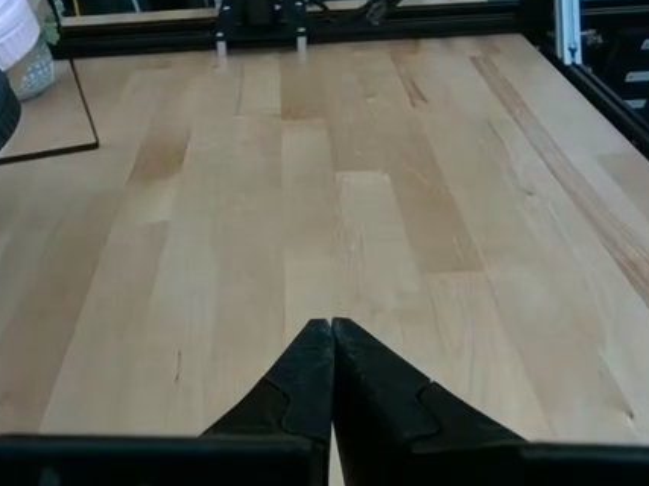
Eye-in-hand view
Operator: What depth does the camera see the spot at (x=531, y=296) at? In m, please. Round it.
Robot: 0.34
Operator: In this photo, does the spot at (x=199, y=236) lie less than 0.2 metres from the point the shot was taken from? Answer yes or no.
Robot: No.
Operator: Where along the depth axis is the spot at (x=266, y=2), counting from the camera? In m, please. Round it.
Robot: 0.65
